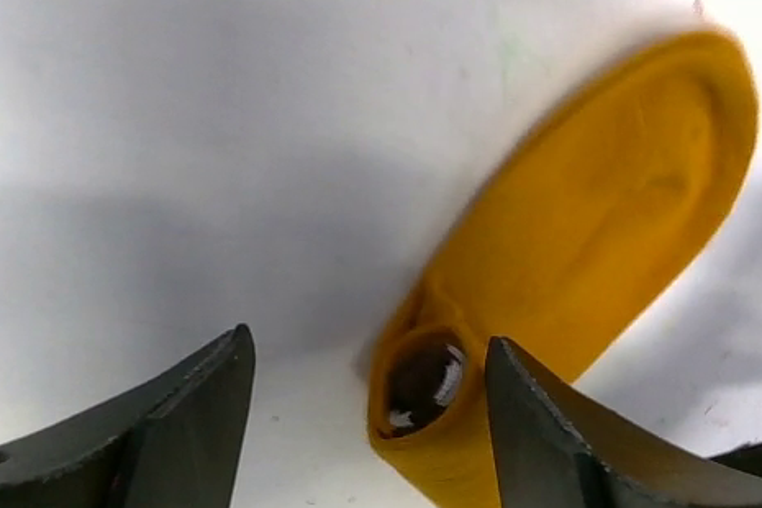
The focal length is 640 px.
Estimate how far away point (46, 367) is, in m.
0.143
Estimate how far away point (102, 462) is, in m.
0.075
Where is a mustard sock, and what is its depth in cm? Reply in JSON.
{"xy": [623, 181], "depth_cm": 18.9}
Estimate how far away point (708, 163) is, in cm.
20.1
